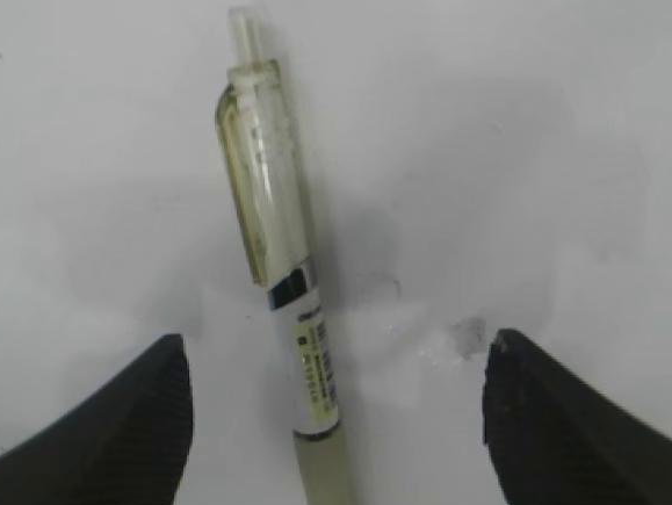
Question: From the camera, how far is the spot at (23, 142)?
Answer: ~5.2 inches

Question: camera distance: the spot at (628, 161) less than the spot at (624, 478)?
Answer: Nope

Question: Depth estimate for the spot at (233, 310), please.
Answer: ~5.5 inches

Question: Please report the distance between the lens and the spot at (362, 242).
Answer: ~5.2 inches

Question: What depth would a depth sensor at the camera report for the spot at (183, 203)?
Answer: ~5.3 inches

